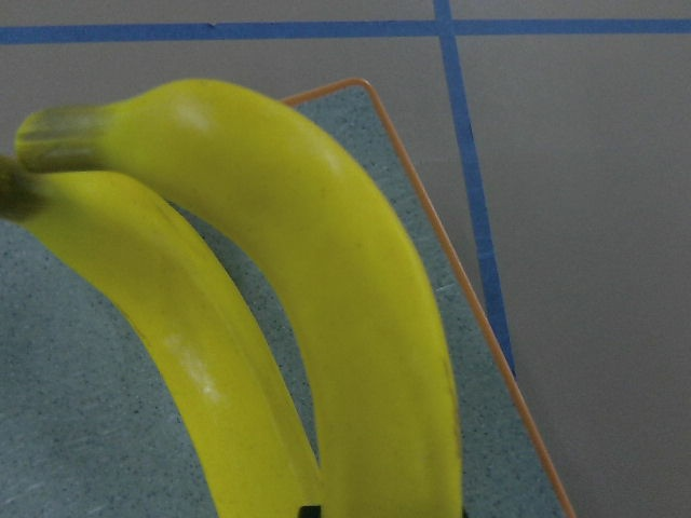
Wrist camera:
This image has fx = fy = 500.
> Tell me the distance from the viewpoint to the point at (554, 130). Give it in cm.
~29.6 centimeters
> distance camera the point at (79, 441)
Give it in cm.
~18.4 centimeters
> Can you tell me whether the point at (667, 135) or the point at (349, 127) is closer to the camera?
the point at (349, 127)
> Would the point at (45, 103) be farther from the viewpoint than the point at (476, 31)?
no
